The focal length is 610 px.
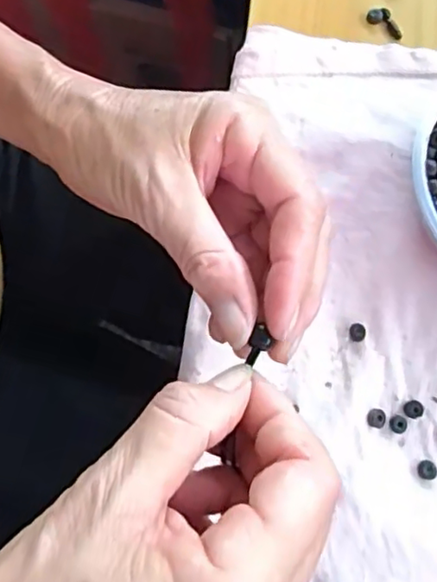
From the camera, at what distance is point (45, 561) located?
6.43 inches

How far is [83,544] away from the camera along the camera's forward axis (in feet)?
0.539

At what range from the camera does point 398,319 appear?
11.17 inches

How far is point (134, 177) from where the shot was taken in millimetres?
213

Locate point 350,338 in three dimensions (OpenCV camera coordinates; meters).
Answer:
(0.061, 0.020, 0.281)

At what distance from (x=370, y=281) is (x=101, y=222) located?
17.9 cm

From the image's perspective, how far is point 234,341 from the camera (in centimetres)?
21.0

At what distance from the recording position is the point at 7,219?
0.398m

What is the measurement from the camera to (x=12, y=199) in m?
0.392

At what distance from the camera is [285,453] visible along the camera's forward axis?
182 mm

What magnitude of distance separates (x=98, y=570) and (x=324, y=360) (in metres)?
0.147

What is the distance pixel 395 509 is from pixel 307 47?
0.227m

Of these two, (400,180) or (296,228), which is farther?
(400,180)

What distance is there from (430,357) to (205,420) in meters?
0.142

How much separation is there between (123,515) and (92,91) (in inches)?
5.91

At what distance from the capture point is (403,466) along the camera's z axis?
27.3 centimetres

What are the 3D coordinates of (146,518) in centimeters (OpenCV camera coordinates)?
(-1.8, 5.8, 17.1)

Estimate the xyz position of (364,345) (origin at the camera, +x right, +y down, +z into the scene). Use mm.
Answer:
(68, 23, 279)

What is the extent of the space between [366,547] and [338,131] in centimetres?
18.9
